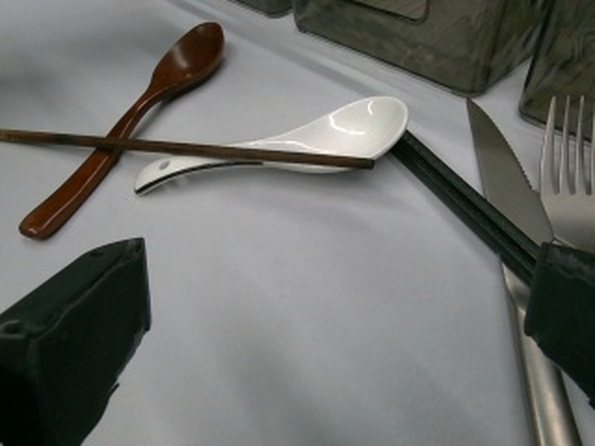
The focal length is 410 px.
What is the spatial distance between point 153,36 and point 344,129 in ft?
0.71

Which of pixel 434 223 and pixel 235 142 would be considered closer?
pixel 434 223

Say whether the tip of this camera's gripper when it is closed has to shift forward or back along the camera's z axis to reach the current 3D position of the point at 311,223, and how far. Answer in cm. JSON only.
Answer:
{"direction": "forward", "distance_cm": 6.1}

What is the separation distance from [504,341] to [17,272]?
19.8 cm

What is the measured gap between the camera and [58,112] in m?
0.27

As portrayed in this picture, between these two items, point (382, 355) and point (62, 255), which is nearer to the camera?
point (382, 355)

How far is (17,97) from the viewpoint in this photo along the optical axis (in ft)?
0.94

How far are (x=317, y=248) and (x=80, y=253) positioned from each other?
10.7 centimetres

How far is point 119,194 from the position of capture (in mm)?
203

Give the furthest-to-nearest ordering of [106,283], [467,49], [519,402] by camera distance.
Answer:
[467,49] > [519,402] > [106,283]

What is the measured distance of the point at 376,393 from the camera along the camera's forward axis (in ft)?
0.41

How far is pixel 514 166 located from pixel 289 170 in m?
0.10

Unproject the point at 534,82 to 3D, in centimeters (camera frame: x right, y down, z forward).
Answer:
(10.7, -6.4, 18.3)

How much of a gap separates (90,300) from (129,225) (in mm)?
134

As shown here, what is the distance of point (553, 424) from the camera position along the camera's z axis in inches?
4.31

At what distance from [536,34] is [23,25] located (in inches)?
16.95

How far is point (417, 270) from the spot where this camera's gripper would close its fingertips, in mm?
54

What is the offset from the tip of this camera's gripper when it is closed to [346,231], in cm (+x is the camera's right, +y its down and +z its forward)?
(1.2, -0.3, 5.5)

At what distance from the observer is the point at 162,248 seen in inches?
6.93

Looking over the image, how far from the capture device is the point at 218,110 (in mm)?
239

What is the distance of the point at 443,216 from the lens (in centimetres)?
16.6

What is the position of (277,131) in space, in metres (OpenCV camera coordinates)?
(-0.011, -0.049, 0.217)

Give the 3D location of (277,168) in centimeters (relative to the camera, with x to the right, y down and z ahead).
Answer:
(-1.0, -2.7, 19.8)

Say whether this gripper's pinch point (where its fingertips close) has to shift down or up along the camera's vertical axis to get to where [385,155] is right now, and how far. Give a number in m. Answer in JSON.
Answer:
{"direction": "up", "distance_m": 0.039}

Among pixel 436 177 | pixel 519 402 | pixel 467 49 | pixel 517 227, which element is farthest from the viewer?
pixel 467 49

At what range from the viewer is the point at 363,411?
122 mm

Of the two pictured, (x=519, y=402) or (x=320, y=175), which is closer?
(x=519, y=402)
